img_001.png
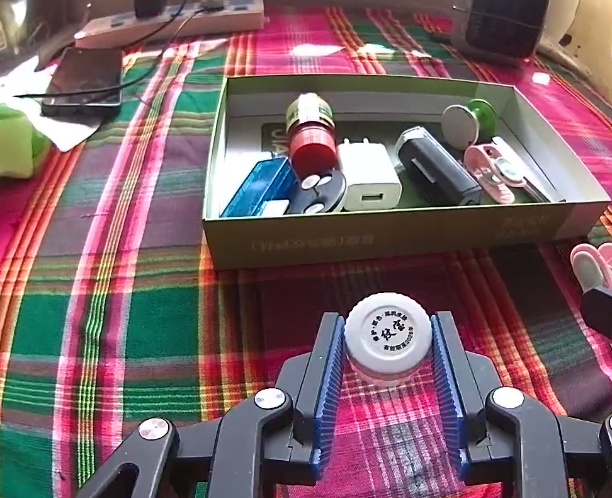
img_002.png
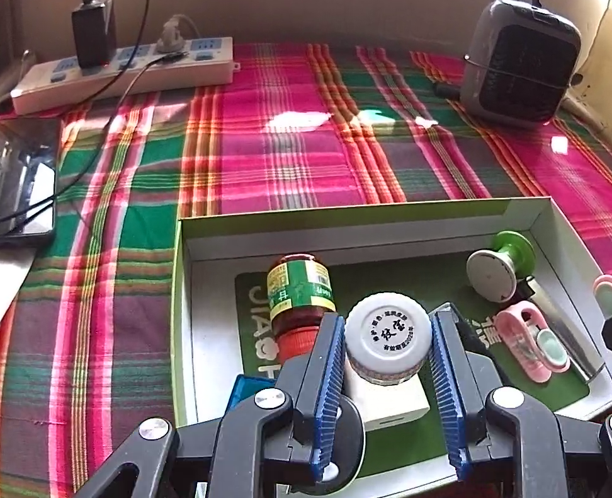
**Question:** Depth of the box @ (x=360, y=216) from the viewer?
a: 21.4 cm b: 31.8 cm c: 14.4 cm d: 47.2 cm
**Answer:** a

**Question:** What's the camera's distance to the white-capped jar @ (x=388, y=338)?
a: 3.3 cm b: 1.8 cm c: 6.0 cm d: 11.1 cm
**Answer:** d

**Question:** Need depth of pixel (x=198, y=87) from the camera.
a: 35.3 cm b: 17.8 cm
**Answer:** a

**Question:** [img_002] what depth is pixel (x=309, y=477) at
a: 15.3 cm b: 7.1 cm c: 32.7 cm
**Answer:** b

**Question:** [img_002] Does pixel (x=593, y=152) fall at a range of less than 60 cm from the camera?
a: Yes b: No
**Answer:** a

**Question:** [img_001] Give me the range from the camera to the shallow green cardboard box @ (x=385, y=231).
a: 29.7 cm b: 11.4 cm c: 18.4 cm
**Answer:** c

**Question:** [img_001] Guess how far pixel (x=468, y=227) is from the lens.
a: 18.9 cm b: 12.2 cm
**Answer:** a

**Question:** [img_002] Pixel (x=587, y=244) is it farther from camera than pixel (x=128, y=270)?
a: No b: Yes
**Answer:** b

